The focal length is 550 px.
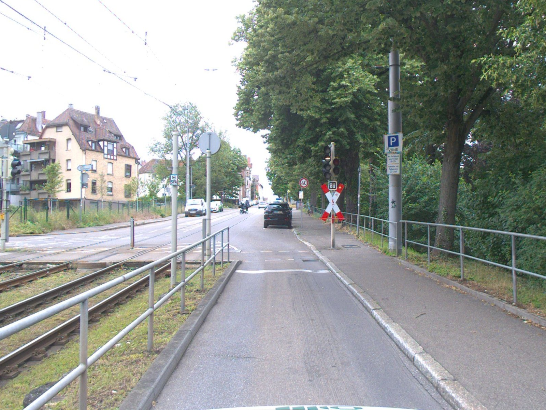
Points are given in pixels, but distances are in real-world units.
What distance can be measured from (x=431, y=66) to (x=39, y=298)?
9150 millimetres

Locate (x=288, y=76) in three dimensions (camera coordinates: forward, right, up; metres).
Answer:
(13.79, 0.38, 3.08)

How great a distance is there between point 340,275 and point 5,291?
297 inches

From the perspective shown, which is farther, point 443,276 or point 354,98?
point 354,98

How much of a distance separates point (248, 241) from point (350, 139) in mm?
6822

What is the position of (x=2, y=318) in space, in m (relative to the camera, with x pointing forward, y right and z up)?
(9.59, -4.62, -1.85)

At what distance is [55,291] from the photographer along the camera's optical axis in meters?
11.9

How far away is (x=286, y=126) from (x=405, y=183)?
6.89 metres

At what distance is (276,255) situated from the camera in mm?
18158

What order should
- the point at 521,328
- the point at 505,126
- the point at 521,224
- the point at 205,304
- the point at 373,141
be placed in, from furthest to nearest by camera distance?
the point at 373,141, the point at 505,126, the point at 521,224, the point at 205,304, the point at 521,328

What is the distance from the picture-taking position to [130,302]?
445 inches

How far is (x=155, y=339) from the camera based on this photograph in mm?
5623

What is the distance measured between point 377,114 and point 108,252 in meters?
13.7

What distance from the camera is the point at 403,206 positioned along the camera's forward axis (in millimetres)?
21289

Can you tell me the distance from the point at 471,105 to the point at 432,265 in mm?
4314

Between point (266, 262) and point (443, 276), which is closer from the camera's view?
point (443, 276)

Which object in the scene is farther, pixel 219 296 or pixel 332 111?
pixel 332 111

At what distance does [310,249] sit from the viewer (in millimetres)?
20151

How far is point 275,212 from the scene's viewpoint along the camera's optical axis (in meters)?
34.8

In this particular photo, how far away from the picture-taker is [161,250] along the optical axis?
2020cm

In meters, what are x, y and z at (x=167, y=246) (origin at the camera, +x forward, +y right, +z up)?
(22.12, -4.19, -1.56)

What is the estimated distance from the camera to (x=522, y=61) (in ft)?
22.4

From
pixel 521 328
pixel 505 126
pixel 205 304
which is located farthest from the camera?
pixel 505 126
